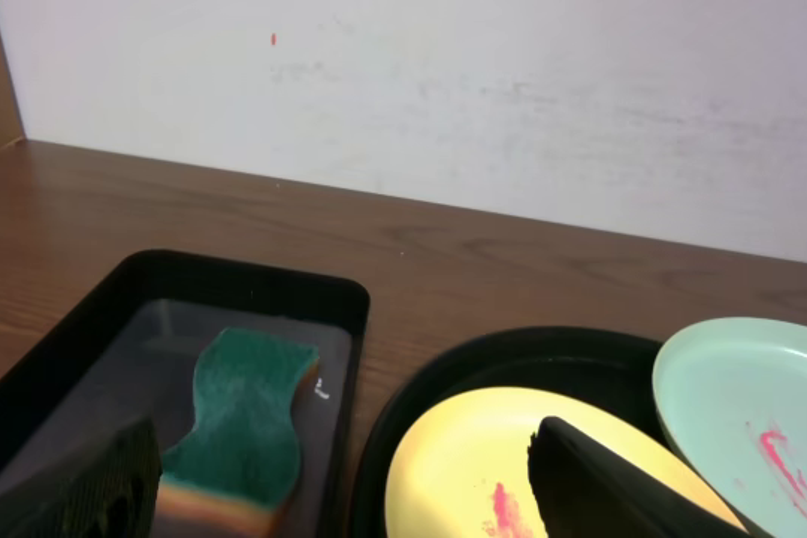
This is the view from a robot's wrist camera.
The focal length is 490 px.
<question>Would a gripper nudging the sponge at (230,465) straight to the image's vertical midline push it left or right?</question>
<answer>right</answer>
<question>To reach the small rectangular dark tray at (257,292) from the image centre, should the gripper move towards or away from the image's right edge?</question>
<answer>away from</answer>
